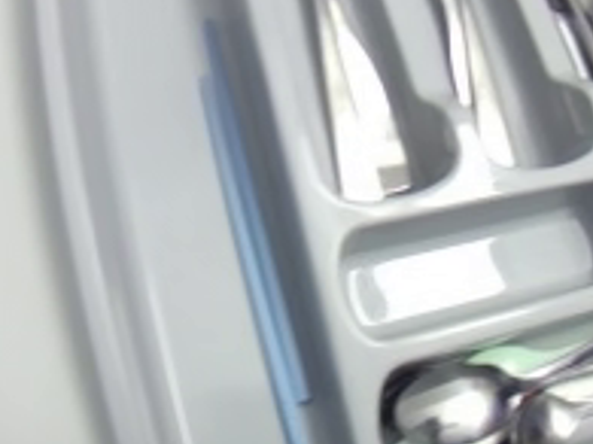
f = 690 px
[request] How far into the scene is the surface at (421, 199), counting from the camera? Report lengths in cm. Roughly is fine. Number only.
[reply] 25
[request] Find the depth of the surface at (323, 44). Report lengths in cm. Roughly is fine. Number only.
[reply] 31
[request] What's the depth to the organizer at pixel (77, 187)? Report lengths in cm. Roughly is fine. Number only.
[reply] 24
